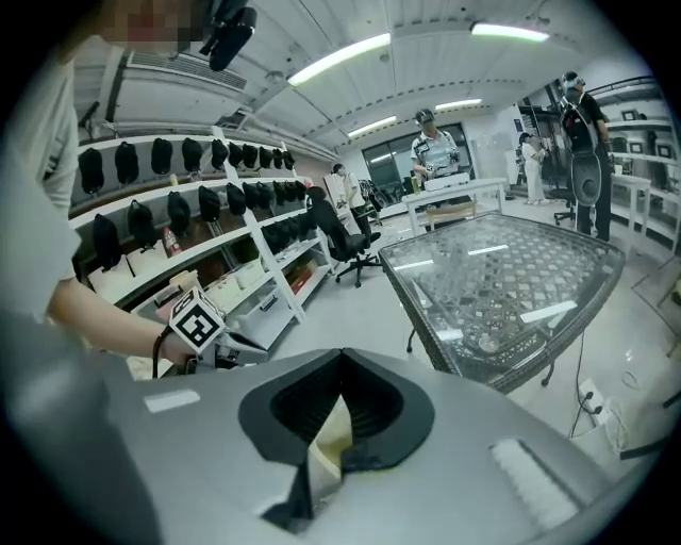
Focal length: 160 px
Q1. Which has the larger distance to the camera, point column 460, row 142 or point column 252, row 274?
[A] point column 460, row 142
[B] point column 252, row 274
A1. [A] point column 460, row 142

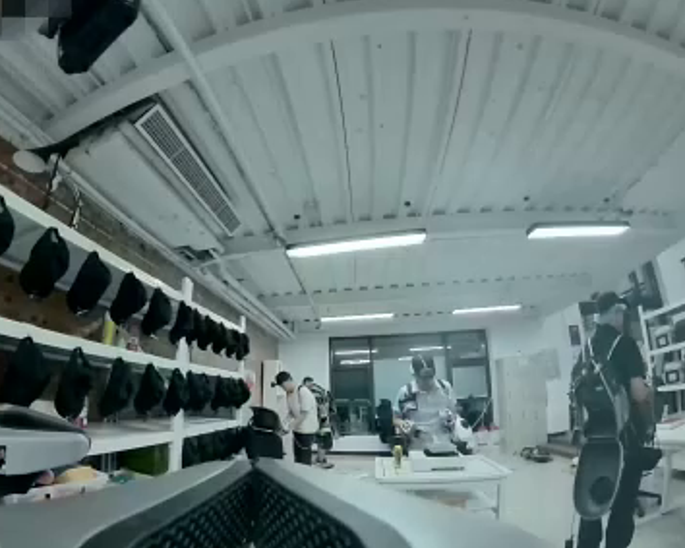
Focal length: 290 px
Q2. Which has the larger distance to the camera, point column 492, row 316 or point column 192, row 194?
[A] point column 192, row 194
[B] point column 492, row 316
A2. [B] point column 492, row 316

